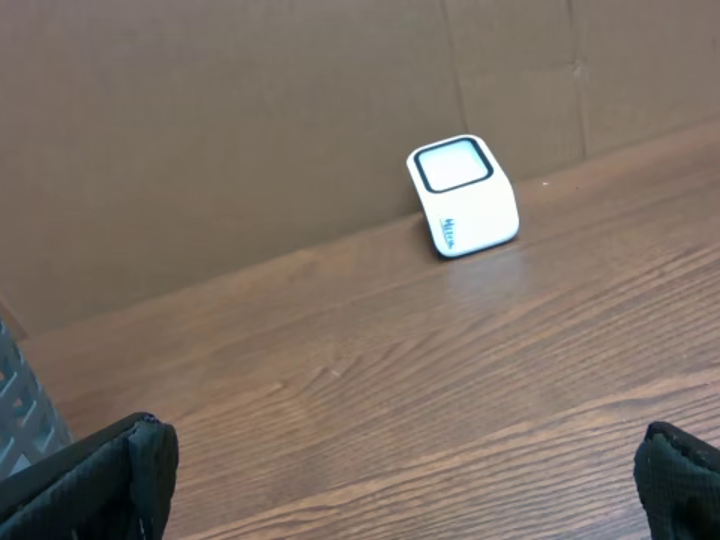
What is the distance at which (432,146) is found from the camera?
53.6cm

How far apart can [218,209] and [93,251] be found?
17.1cm

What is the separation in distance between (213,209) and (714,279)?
536mm

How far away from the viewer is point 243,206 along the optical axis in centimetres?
62.5

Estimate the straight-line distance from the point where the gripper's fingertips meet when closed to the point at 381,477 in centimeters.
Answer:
22.3

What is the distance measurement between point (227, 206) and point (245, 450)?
351mm

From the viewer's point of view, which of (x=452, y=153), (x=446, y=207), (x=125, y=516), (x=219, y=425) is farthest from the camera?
(x=452, y=153)

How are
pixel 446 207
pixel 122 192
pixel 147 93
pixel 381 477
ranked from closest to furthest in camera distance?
pixel 381 477, pixel 446 207, pixel 147 93, pixel 122 192

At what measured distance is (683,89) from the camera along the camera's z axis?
1.878ft

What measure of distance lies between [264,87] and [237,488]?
0.419 meters

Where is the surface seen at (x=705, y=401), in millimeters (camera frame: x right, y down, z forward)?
(202, 77, 266)

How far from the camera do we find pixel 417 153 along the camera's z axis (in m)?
0.536

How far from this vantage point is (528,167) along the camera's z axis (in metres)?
0.611

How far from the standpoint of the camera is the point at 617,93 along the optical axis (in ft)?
1.876

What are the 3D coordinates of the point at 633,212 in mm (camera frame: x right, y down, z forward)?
(274, -58, 464)

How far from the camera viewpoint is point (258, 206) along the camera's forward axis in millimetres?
625

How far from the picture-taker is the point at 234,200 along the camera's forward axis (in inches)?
24.41

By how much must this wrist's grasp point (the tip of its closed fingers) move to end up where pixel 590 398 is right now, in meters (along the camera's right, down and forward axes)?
(0.138, 0.047, 0.200)

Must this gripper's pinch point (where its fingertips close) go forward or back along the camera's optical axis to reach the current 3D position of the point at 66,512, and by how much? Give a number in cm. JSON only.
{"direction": "back", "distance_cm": 2.2}

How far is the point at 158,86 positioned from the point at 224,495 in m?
0.439

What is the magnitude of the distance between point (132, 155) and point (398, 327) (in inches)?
15.25

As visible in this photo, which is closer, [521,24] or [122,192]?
[521,24]

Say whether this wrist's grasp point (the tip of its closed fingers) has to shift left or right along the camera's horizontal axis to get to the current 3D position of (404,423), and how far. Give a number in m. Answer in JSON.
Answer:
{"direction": "right", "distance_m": 0.023}

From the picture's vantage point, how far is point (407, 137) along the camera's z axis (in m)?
0.589

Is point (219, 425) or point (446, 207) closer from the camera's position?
point (219, 425)

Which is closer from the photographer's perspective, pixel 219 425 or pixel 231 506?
pixel 231 506

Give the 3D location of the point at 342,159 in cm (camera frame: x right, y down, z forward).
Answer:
(-2.0, -13.4, 60.0)
